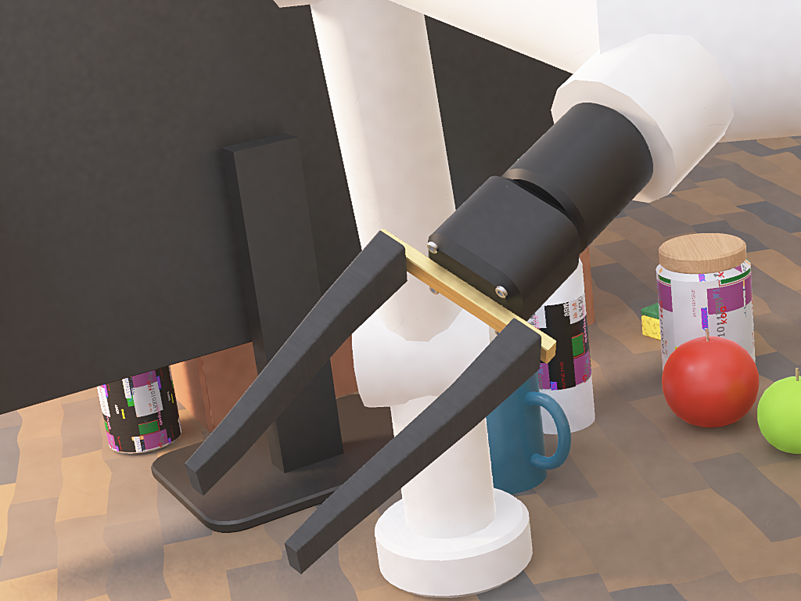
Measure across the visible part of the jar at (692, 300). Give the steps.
Actual span ≈ 7.9 cm
Edge pixels: (659, 303), (752, 297)
Span in the image = √((752 − 659)² + (303 − 297)²) = 93 px
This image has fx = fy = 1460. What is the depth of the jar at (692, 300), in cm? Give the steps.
Distance from the camera = focal length × actual span ÷ span in the image = 1460 × 7.9 ÷ 93 = 124.0 cm
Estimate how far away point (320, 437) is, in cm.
120.1
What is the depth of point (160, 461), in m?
1.245
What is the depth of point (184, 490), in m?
1.184
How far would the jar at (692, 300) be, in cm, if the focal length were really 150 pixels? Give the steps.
Distance from the camera = focal length × actual span ÷ span in the image = 150 × 7.9 ÷ 93 = 12.7 cm
